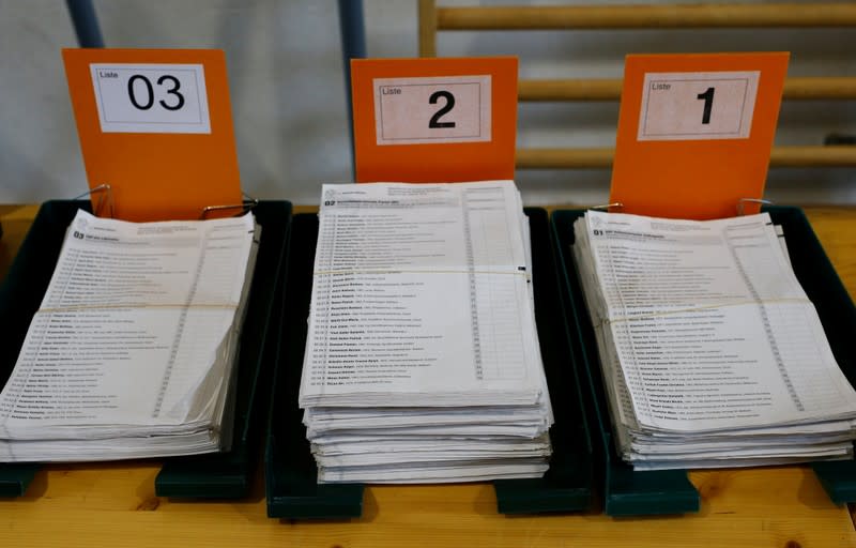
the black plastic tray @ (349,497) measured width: 28.1 centimeters.
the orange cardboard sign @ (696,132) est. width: 18.8 centimeters.
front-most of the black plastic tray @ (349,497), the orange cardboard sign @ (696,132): The black plastic tray.
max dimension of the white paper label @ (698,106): 11.6 centimeters.
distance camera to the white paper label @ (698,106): 107.6 centimeters.
